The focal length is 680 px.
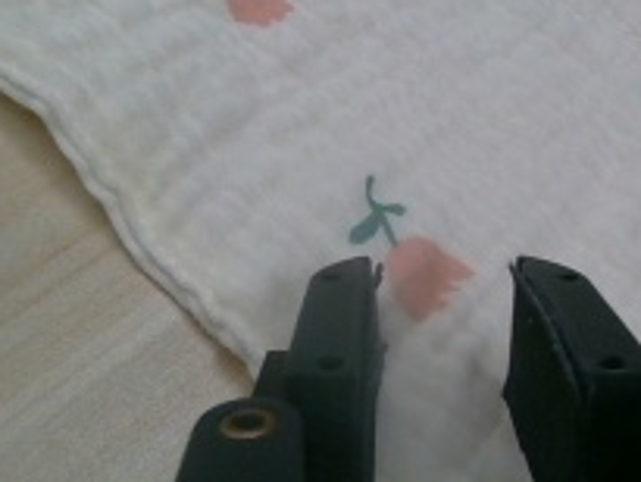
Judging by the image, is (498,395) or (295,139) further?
(295,139)

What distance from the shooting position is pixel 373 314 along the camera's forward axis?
90 mm

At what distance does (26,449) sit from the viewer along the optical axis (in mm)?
97

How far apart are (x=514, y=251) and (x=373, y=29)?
0.066m

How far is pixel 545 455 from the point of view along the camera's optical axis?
7.8 centimetres

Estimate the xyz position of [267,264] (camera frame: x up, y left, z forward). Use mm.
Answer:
(-4, 9, 122)

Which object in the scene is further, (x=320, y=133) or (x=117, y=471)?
(x=320, y=133)

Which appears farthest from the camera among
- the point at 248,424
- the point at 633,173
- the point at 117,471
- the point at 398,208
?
the point at 633,173

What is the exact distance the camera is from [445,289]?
0.397 ft

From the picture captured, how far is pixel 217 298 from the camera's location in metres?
0.116

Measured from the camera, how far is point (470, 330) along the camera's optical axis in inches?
4.28

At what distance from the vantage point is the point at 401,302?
10.9cm

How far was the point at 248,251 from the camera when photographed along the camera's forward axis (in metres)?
0.122

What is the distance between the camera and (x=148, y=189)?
0.410ft

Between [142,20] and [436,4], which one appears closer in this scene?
[142,20]

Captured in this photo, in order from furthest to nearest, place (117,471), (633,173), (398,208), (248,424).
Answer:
(633,173) > (398,208) > (117,471) > (248,424)

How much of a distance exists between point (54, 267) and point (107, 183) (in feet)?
0.062

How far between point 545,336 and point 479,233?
59 millimetres

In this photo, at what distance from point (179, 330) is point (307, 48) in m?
0.075

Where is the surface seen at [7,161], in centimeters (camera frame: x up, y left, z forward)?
(1.4, 5.3, 12.2)

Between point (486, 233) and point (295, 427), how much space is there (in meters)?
0.083

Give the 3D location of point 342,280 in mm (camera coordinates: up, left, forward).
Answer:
(-5, -3, 94)

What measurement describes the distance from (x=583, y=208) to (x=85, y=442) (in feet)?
0.362
